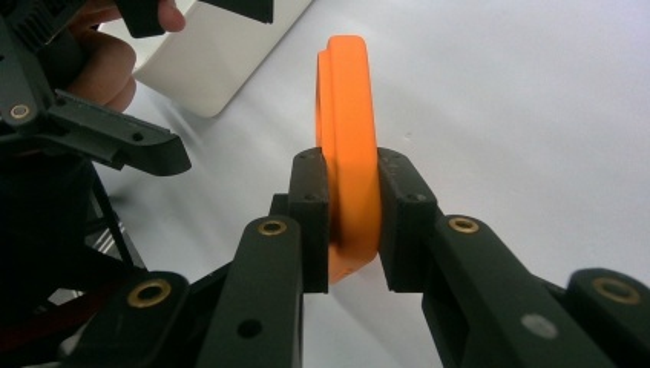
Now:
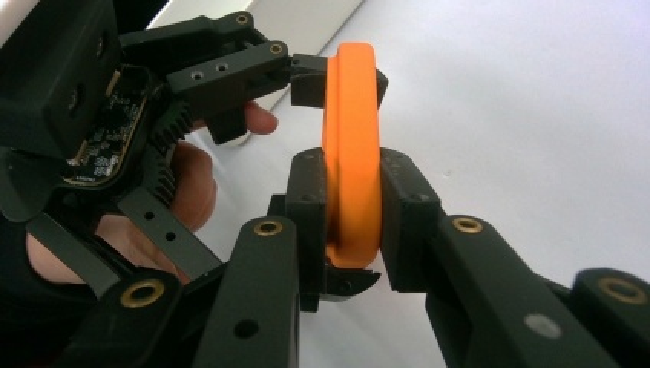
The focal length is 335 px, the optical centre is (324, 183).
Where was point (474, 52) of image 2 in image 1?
[437, 23]
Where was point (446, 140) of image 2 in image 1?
[410, 105]
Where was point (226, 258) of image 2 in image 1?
[202, 225]
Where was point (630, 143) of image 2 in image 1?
[574, 102]
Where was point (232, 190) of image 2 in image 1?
[209, 162]
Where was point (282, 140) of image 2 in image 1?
[257, 112]
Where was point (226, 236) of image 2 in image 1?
[203, 205]
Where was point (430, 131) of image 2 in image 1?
[395, 98]
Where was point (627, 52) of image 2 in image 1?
[574, 19]
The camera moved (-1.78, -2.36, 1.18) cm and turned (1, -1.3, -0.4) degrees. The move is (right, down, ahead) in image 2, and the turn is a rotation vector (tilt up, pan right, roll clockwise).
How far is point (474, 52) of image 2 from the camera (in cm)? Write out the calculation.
Match in image 1: (437, 23)
Lens distortion: small
Without the rotation = (437, 23) rotated by (-1, 1.3, 0.4) degrees = (446, 30)
Disparity in x = 446 - 474 = -28 px
Pixels from centre = 446 - 324 = 122 px
Depth = (focal length * move right - pixels from centre * move ahead) / disparity = (335 * (-1.78) - 122 * 1.18) / (-28) = (-596.3 - 143.96) / (-28) = -740.26 / (-28) = 26.4 cm
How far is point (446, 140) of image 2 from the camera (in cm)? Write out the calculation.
Match in image 1: (410, 105)
Lens distortion: small
Without the rotation = (410, 105) rotated by (-1, 1.3, 0.4) degrees = (418, 111)
Disparity in y = 111 - 140 = -29 px
Pixels from centre = 111 - 183 = -72 px
Depth = (focal length * move down - pixels from centre * move ahead) / disparity = (335 * (-2.36) - (-72) * 1.18) / (-29) = (-790.6 - (-84.96)) / (-29) = -705.64 / (-29) = 24.3 cm
